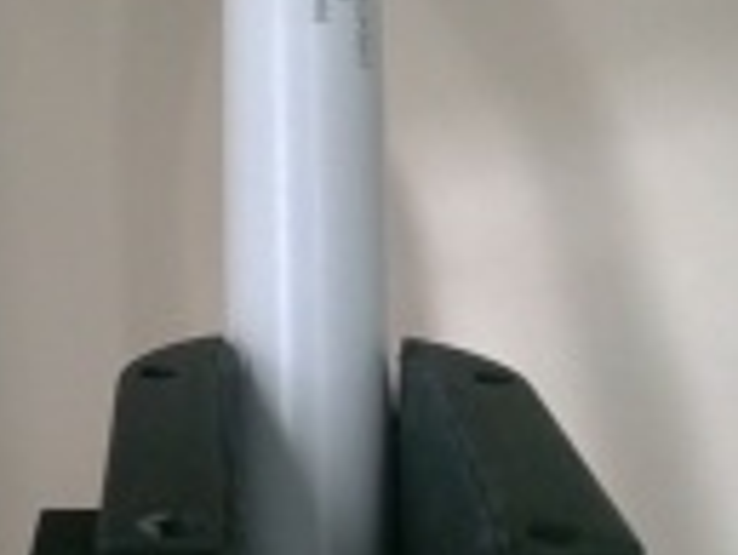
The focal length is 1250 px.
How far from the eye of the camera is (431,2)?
206 millimetres

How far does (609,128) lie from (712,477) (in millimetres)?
63

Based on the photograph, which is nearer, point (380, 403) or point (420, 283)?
point (380, 403)

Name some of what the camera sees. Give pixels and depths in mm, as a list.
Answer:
- red marker (306, 94): 108 mm
- red-capped marker (306, 203): 105 mm

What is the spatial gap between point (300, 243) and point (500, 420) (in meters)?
0.024

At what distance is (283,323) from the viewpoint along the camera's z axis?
10.1cm

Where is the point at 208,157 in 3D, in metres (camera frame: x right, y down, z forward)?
(-0.024, -0.018, 0.187)

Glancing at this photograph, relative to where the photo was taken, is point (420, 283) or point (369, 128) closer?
point (369, 128)

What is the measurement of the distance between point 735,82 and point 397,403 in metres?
0.142

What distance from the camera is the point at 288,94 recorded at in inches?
4.25

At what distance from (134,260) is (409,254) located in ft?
0.263

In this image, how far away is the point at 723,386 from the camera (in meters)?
0.215

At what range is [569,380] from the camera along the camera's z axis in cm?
21.9

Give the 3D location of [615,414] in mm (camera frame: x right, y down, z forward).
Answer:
(40, 23, 216)

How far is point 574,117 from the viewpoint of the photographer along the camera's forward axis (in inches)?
9.02

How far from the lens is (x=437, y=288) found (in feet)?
0.750

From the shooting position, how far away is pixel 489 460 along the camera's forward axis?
8.4 centimetres
